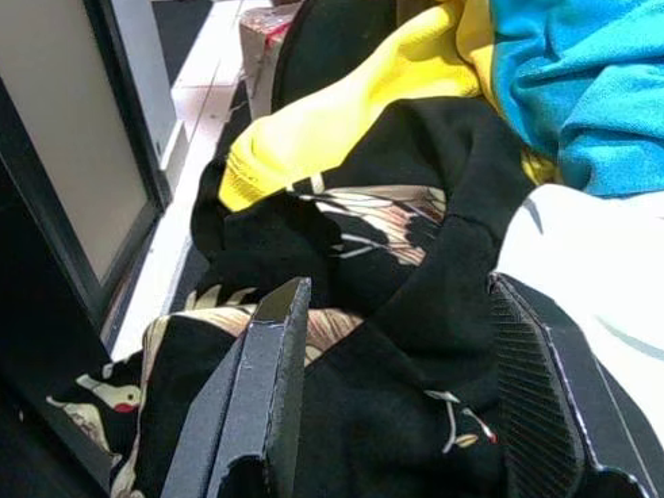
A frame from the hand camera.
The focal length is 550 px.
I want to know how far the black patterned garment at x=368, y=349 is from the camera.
~15.8 cm
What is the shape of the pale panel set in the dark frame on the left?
Roughly rectangular
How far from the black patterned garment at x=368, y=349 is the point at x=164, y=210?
~95.8 cm
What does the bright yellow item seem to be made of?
Fabric
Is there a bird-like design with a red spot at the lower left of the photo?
Yes
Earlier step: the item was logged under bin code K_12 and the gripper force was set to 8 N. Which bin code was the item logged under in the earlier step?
K_12
